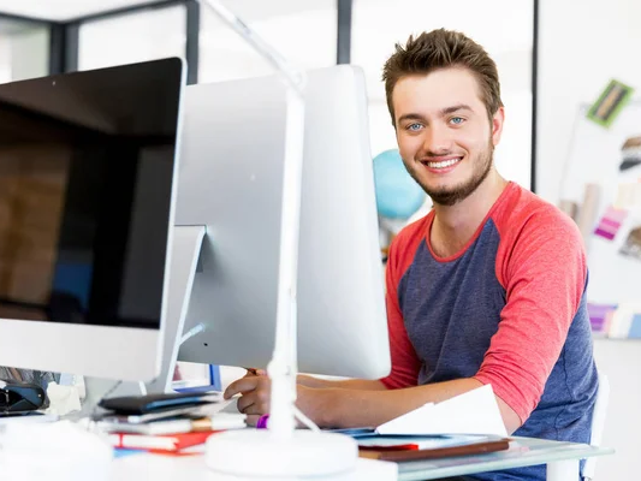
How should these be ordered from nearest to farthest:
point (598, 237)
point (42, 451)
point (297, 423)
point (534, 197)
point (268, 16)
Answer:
1. point (42, 451)
2. point (297, 423)
3. point (534, 197)
4. point (598, 237)
5. point (268, 16)

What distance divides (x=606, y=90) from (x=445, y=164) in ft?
7.61

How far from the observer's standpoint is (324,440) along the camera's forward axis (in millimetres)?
948

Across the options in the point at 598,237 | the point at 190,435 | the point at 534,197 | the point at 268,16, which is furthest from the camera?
the point at 268,16

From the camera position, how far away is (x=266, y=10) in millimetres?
5295

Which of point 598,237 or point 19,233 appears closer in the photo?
point 19,233

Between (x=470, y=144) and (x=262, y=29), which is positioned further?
(x=262, y=29)

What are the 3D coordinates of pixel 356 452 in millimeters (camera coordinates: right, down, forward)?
(36, 214, 961)

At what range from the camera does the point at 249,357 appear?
1316mm

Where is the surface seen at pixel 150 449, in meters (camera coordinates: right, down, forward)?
(-0.19, 0.23, 1.05)

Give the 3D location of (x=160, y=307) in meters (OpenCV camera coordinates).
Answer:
(-0.17, 0.07, 1.03)

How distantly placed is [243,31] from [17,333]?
50 centimetres

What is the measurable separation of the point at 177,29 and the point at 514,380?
187 inches

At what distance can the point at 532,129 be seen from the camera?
13.5ft

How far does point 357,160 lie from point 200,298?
1.06ft

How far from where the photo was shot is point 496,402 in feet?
4.28

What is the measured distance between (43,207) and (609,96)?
122 inches

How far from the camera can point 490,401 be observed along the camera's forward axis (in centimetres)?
126

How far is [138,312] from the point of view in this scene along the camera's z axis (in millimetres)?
1053

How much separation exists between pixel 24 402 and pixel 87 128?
44 centimetres

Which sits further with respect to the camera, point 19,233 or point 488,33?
point 488,33

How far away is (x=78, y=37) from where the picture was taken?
6362mm

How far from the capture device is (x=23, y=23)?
6.28 metres
